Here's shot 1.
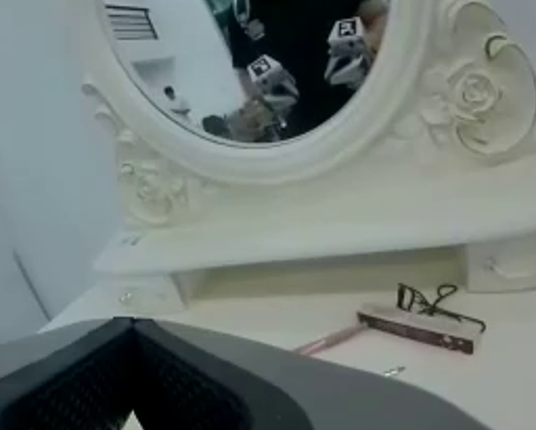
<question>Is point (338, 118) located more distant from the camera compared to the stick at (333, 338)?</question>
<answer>yes</answer>
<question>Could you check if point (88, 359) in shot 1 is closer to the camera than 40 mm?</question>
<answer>no</answer>
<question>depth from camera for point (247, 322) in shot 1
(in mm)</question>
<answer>It's 444 mm away.</answer>
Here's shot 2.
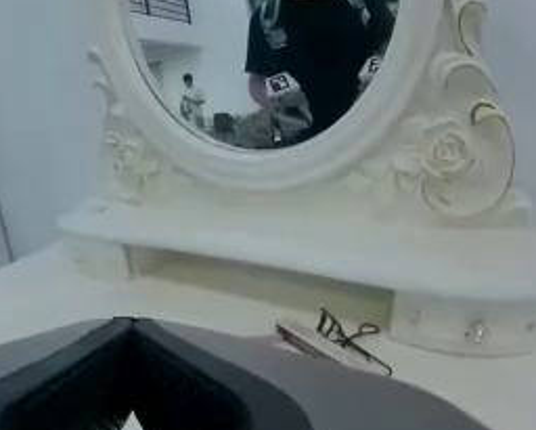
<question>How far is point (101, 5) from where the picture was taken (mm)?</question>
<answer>Looks like 439 mm.</answer>
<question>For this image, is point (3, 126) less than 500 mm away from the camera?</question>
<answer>no</answer>
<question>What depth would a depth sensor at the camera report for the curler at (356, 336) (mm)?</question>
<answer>I'd estimate 383 mm.</answer>
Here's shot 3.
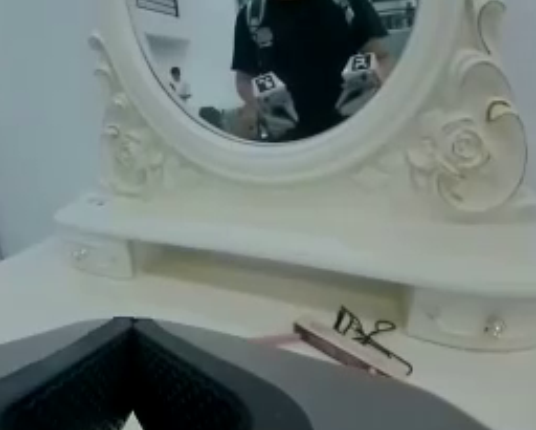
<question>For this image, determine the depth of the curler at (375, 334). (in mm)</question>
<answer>It's 383 mm away.</answer>
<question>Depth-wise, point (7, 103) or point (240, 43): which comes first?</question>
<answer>Closer: point (240, 43)</answer>
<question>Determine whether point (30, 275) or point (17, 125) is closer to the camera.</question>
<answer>Point (30, 275), I think.</answer>
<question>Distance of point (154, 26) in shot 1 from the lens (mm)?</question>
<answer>About 442 mm from the camera.</answer>
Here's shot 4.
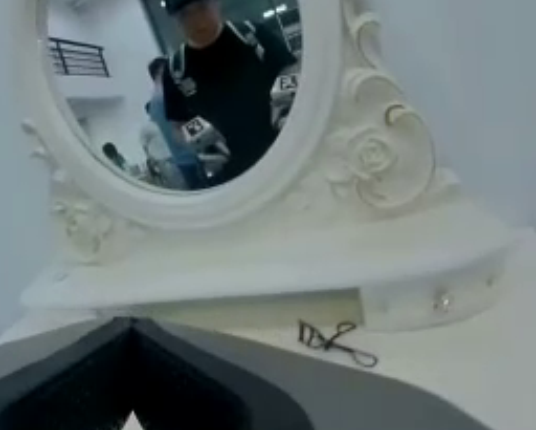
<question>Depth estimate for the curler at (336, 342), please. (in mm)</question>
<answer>Roughly 398 mm from the viewpoint.</answer>
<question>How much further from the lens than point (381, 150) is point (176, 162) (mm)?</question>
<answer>It's 72 mm deeper.</answer>
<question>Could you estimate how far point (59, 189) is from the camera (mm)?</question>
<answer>501 mm, roughly.</answer>
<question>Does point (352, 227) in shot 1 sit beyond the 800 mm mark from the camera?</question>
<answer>no</answer>
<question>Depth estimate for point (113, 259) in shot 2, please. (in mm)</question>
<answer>Point (113, 259) in shot 2 sits about 481 mm away.</answer>
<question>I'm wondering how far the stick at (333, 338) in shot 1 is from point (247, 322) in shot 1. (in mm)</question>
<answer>Best guess: 124 mm.</answer>
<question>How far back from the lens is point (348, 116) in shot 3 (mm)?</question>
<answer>Point (348, 116) in shot 3 sits about 436 mm away.</answer>
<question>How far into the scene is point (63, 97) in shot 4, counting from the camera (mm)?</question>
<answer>I'd estimate 469 mm.</answer>
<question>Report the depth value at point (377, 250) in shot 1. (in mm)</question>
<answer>Maybe 369 mm.</answer>
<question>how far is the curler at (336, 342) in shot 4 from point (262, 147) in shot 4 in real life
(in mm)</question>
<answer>Just about 281 mm.</answer>
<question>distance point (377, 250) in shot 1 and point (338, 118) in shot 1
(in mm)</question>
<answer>Roughly 181 mm in a straight line.</answer>
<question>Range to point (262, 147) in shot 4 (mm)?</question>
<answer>Maybe 478 mm.</answer>
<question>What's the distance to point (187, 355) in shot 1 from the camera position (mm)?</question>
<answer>It's 92 mm away.</answer>
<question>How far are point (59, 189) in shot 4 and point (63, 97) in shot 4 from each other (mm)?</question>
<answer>Just about 183 mm.</answer>
